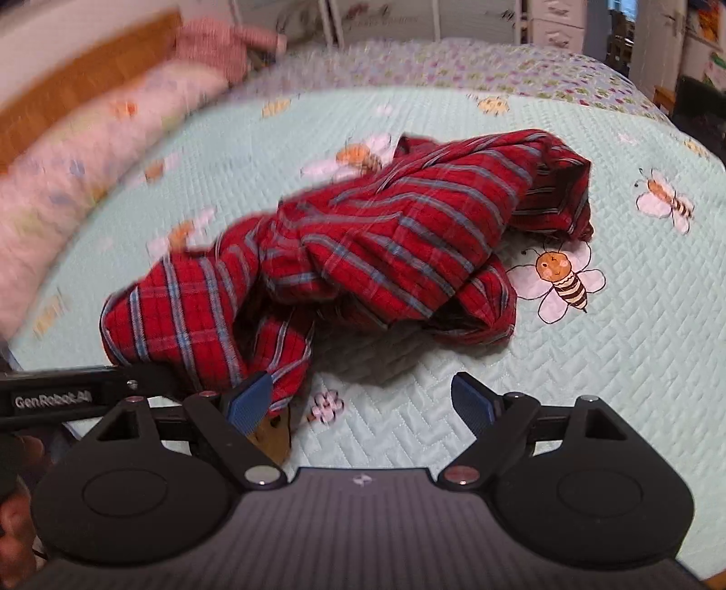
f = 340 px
1. For the spot at 274,111 and the spot at 544,224, which is farther from the camera? Reply in plain English.
The spot at 274,111 is the farther one.
2. For the spot at 589,313 and the spot at 632,227, which is farther from the camera? Reply in plain English.
The spot at 632,227 is the farther one.
3. For the spot at 647,251 and the spot at 177,140, which is farther from the camera? Reply in plain English.
The spot at 177,140 is the farther one.
4. From where this photo was taken, how far away is the spot at 480,52? Reply in plain English.
Looks like 37.1 inches.
5. The spot at 647,251 to the spot at 632,227, how far? Reply in plain English.
1.9 inches
6. I want to know how far the spot at 589,313 is from the spot at 480,52. Reply in plain English.
Approximately 44.1 inches.
